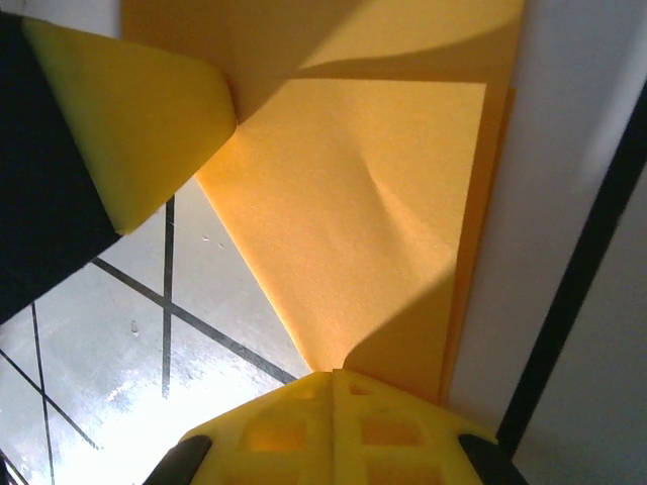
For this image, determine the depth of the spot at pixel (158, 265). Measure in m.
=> roughly 0.125 metres
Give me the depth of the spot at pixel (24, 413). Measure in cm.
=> roughly 23.6 centimetres
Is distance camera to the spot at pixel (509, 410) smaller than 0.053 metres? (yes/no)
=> no
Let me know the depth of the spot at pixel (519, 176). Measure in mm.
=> roughly 65 millimetres
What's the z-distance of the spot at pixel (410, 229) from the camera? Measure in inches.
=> roughly 3.0 inches
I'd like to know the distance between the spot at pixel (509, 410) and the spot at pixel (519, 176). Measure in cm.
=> roughly 4.3 centimetres
